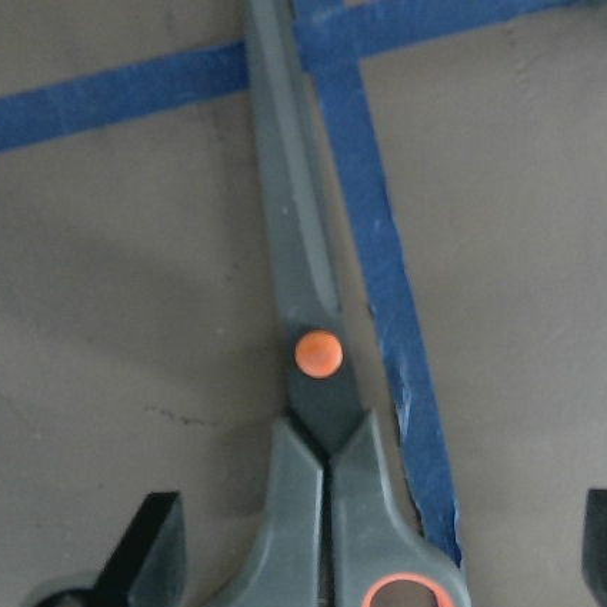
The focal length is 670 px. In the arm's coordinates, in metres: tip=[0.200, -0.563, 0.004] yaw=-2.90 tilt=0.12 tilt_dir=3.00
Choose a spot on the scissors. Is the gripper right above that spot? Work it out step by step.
Scissors: at (320, 414)
Going straight down, the gripper lands at: (384, 503)
Offset right in the image ≈ -0.014 m
Offset up in the image ≈ 0.022 m
Image right, in the arm's axes = (cos(yaw), sin(yaw)) = (cos(-2.90), sin(-2.90)) = (-0.971, -0.239)
Image up, in the arm's axes = (-sin(yaw), cos(yaw)) = (0.239, -0.971)
Move = offset right · image right + offset up · image up = -0.014 · (-0.971, -0.239) + 0.022 · (0.239, -0.971) = (0.019, -0.018) m
New position = tip + move = (0.200, -0.563) + (0.019, -0.018) = (0.219, -0.581) m
Length of the move = √(0.019² + (-0.018)²) = 0.026 m
Lined up (within 0.02 m)? 0.026 ≥ 0.02, so no
